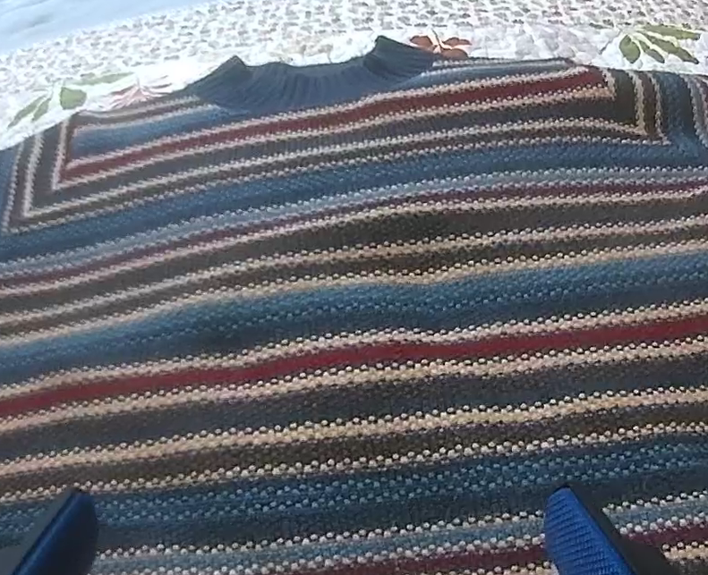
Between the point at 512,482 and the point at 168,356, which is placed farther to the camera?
the point at 168,356

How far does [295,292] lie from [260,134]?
14.8 cm

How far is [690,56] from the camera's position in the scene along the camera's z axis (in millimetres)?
442

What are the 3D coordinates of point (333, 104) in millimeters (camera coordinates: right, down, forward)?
(-14, -137, 394)

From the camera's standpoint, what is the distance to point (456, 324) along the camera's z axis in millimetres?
278

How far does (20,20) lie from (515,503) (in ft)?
3.167

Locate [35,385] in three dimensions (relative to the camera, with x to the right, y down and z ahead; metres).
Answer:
(-0.179, 0.053, 0.269)

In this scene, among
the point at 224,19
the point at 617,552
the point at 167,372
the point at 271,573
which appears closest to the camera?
the point at 617,552

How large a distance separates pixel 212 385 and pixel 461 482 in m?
0.128

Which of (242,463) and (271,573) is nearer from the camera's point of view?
(271,573)

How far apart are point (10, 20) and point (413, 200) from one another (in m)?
0.845

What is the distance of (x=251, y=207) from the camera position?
0.336 meters

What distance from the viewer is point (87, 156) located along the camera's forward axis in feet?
1.295

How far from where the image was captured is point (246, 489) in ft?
0.763

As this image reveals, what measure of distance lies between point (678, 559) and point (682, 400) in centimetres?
7.9

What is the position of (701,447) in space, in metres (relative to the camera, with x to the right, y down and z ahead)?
(0.169, 0.073, 0.219)

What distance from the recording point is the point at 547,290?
0.281 metres

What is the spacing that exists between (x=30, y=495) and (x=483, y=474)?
0.224m

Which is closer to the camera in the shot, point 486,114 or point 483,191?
point 483,191

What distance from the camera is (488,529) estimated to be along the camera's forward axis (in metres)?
0.214

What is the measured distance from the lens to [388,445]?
0.789 feet

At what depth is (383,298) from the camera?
0.947ft

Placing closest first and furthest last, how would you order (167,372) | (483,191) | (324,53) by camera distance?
(167,372), (483,191), (324,53)
